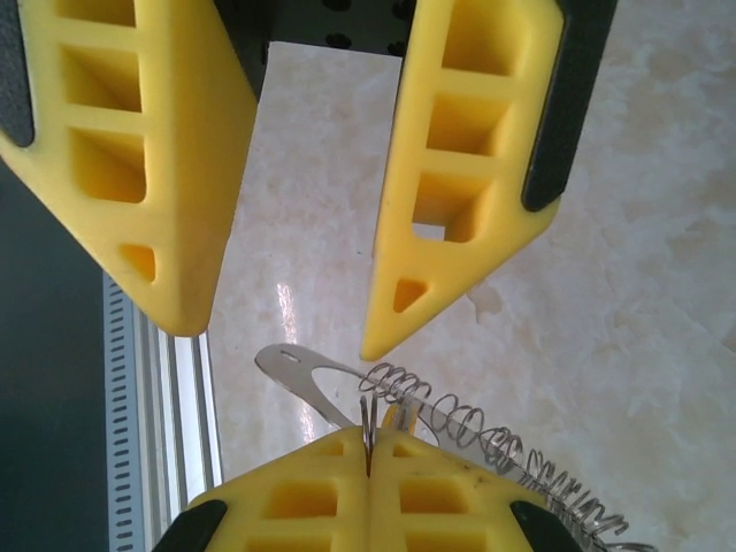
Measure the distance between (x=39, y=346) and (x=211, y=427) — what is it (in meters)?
0.255

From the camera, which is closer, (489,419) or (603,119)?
(489,419)

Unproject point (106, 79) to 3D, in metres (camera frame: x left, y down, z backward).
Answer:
(0.040, -0.031, -0.068)

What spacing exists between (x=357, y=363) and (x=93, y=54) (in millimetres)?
373

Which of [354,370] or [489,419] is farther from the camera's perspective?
[354,370]

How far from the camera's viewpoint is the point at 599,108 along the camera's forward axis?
42.3 centimetres

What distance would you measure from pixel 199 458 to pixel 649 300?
1.403 ft

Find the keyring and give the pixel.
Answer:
(495,443)

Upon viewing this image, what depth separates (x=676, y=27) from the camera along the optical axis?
42.6 cm

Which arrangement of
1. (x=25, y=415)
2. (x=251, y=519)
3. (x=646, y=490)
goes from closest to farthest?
(x=251, y=519), (x=646, y=490), (x=25, y=415)

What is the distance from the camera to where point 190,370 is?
1.519ft

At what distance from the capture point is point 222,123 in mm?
85

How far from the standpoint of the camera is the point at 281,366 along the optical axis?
436 mm

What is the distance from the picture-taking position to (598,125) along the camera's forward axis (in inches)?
16.51

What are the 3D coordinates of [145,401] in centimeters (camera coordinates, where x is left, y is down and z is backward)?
(23.1, 12.6, -46.7)

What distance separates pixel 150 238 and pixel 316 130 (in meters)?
0.465

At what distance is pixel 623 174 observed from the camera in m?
0.401

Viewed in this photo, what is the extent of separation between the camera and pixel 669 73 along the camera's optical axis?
0.415 meters
